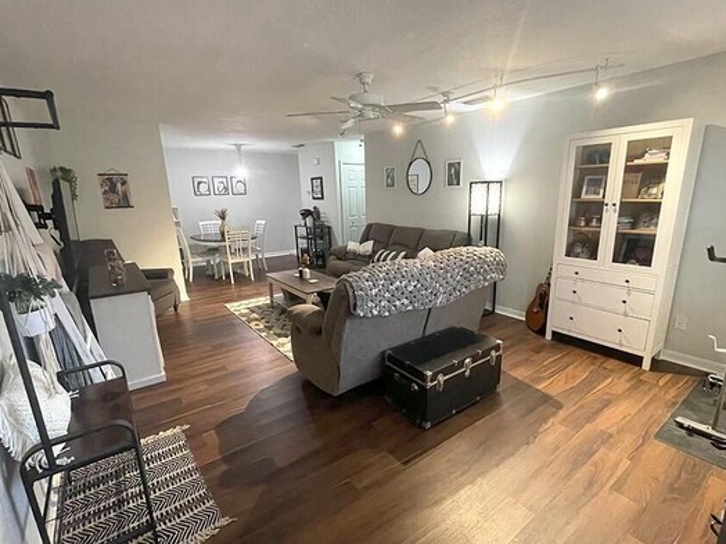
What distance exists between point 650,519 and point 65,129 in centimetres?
623

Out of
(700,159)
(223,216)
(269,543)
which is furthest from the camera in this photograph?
(223,216)

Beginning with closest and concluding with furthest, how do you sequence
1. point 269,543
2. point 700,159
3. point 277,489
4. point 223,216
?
point 269,543, point 277,489, point 700,159, point 223,216

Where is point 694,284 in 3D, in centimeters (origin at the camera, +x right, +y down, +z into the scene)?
(274, 11, 280)

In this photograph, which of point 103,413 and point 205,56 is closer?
point 103,413

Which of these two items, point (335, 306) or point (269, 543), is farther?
point (335, 306)

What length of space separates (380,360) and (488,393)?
0.85m

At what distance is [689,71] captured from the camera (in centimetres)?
265

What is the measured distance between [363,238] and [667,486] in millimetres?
4776

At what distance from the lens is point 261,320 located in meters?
4.40

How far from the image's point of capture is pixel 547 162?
144 inches

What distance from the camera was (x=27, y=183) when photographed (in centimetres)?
328

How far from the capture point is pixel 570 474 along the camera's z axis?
72.6 inches

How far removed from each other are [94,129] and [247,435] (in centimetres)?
433

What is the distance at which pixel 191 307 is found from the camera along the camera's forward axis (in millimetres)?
5038

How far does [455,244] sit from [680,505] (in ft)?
10.4

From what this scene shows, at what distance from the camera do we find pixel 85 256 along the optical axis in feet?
13.7

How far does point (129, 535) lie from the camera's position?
158cm

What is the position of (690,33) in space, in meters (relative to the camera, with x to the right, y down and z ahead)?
(2.03, -1.47, 2.15)

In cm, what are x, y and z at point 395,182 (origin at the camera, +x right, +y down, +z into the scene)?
(53, -140, 562)

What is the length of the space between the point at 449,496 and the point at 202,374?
2.30m

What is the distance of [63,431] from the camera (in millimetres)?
1429
